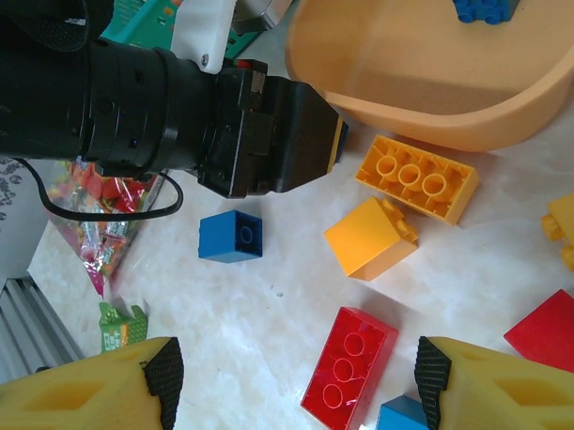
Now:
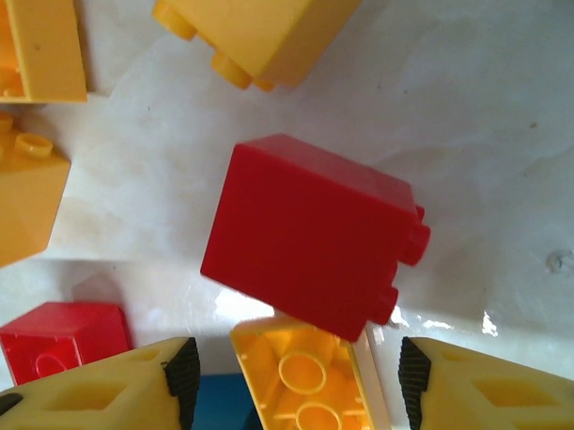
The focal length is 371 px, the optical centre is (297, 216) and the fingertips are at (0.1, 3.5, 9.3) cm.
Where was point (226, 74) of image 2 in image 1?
[569, 258]
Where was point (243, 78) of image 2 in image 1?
out of view
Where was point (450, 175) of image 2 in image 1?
out of view
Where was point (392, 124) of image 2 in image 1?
out of view
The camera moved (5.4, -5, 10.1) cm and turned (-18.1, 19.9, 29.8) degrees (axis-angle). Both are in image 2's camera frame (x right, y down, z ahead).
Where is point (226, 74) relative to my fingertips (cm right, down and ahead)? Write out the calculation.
Same point in image 1: (569, 258)
Lens distortion: small
With the camera's turn undone = (569, 258) rotated by (18.1, -19.9, -29.8) degrees = (379, 49)
Disparity in x = 379 - 226 = 153 px
Pixels from centre = 379 - 297 = 82 px
Depth = (focal length * move right - pixels from centre * move ahead) / disparity = (371 * 5.4 - 82 * 10.1) / 153 = (2003.4 - 828.2) / 153 = 1175.2 / 153 = 7.7 cm
Right of the camera = (x - centre x) * depth / focal length = (226 - 297) * 7.7 / 371 = -1.5 cm
Down from the camera = (y - centre y) * depth / focal length = (74 - 216) * 7.7 / 371 = -2.9 cm
From the fingertips = (right, down, depth) - fingertips = (-1.5, -2.9, 7.7) - (0.1, 3.5, 9.3) = (-1.6, -6.4, -1.6) cm
Would the fingertips close on that exact spot? no
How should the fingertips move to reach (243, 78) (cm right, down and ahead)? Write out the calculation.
Same point in image 1: out of view, so can't triangulate
Depth: about 7.5 cm
Right of the camera = (x - centre x) * depth / focal length = (243 - 297) * 7.5 / 371 = -1.1 cm
Down from the camera = (y - centre y) * depth / focal length = (78 - 216) * 7.5 / 371 = -2.8 cm
From the fingertips = (right, down, depth) - fingertips = (-1.1, -2.8, 7.5) - (0.1, 3.5, 9.3) = (-1.2, -6.3, -1.8) cm
Would the fingertips close on that exact spot? no
